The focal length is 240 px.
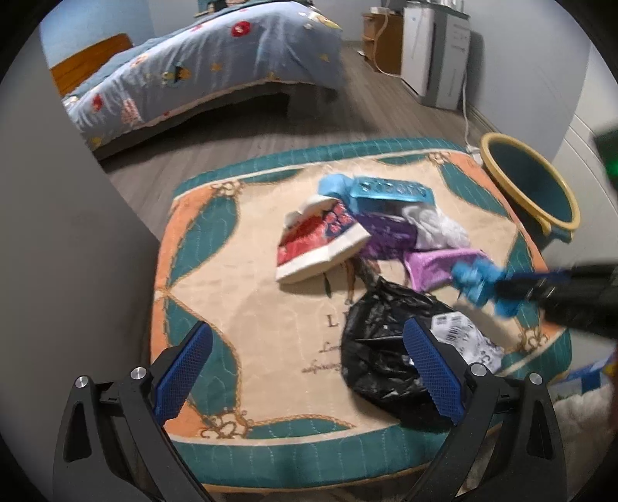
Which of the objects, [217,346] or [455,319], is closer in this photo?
[455,319]

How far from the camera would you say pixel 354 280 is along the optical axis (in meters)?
0.239

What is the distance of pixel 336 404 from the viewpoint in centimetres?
17.4

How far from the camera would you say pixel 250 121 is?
91.3cm

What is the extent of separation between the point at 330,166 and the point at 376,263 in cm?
16.1

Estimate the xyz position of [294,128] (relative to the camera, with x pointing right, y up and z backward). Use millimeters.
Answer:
(-62, 495, -840)

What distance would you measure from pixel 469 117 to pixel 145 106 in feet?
5.176

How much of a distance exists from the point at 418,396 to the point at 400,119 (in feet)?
3.424

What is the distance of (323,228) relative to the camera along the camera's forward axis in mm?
239

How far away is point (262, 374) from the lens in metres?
0.193

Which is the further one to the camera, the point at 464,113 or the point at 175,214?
the point at 464,113

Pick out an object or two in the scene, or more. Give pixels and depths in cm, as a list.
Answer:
- black plastic bag [382, 348]: 16.3 cm
- teal blister pack [390, 191]: 24.6 cm
- patterned cushion [216, 278]: 24.9 cm
- blue quilt [201, 73]: 64.6 cm
- labelled paper [464, 340]: 14.9 cm

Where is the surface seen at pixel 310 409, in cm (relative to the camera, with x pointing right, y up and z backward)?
(0.0, -13.2, -17.3)

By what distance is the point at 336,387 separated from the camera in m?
0.183

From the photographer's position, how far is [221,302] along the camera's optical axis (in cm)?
23.3

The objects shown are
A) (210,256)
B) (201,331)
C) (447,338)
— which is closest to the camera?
(201,331)

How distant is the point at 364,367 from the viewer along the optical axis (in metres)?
0.162

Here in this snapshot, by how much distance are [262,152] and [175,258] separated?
2.028 ft
